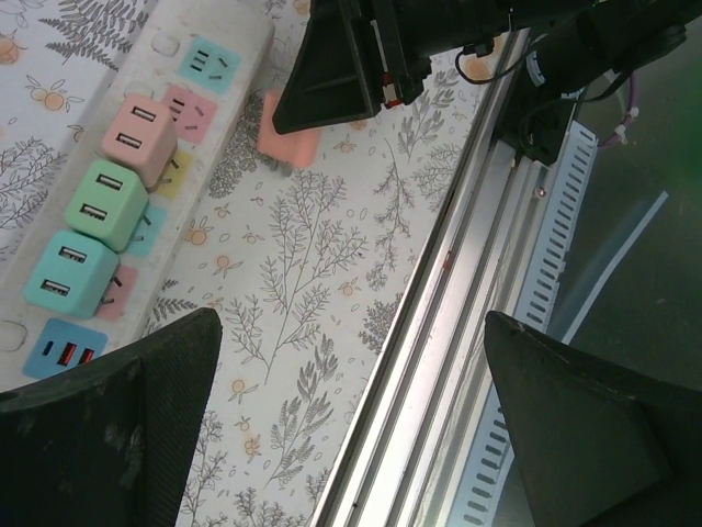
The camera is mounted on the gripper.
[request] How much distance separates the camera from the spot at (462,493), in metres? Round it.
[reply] 0.34
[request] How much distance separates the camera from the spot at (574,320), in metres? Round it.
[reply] 0.40
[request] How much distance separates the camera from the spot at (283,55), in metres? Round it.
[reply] 0.35
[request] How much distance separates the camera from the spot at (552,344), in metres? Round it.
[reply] 0.11
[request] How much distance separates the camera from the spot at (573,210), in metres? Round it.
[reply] 0.42
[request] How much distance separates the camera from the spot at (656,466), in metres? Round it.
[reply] 0.06
